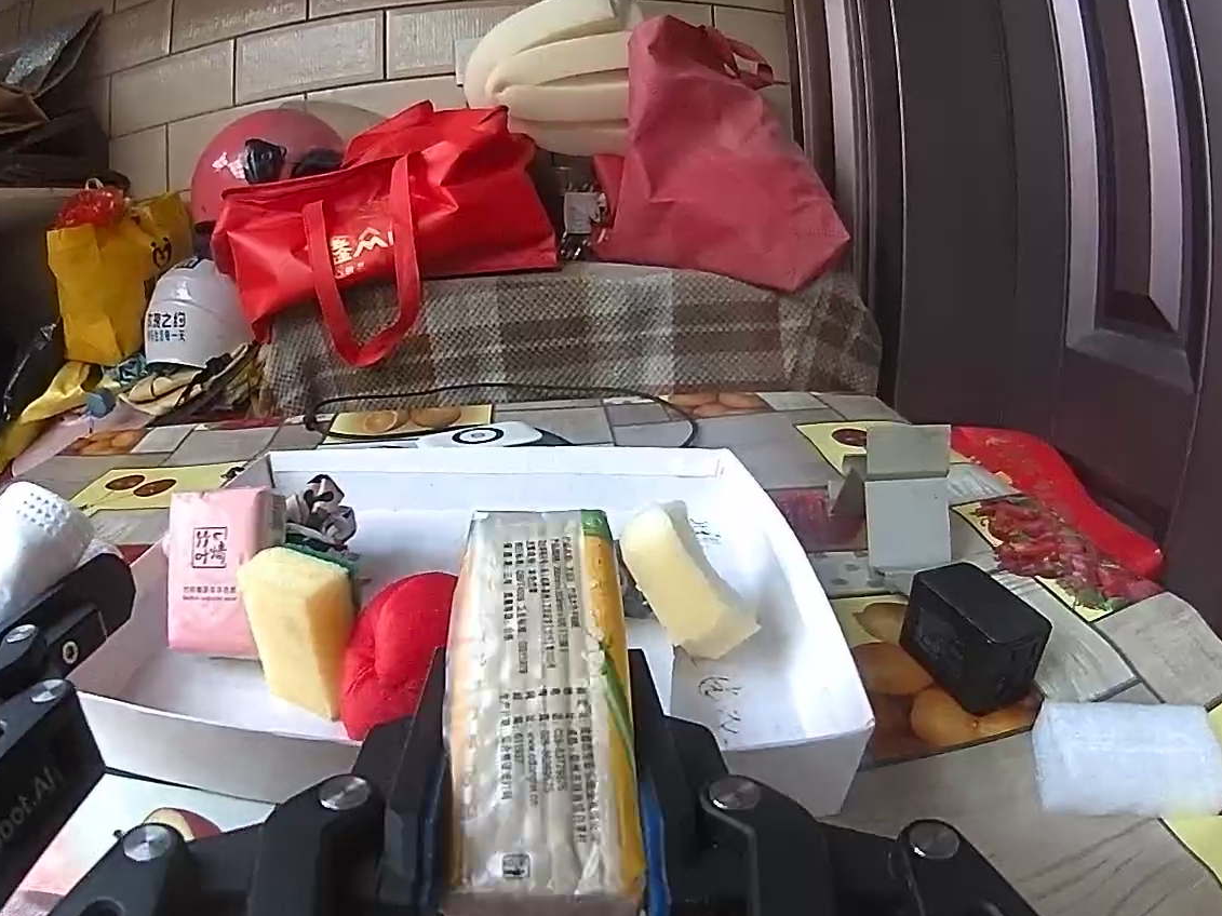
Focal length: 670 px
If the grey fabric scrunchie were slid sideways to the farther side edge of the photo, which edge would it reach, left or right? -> right
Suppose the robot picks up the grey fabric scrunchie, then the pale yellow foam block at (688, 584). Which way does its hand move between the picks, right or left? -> right
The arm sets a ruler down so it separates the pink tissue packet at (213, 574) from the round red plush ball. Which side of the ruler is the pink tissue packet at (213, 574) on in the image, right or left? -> left
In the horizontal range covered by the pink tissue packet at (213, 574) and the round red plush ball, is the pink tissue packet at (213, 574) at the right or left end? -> left
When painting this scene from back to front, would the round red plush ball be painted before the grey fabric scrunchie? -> no
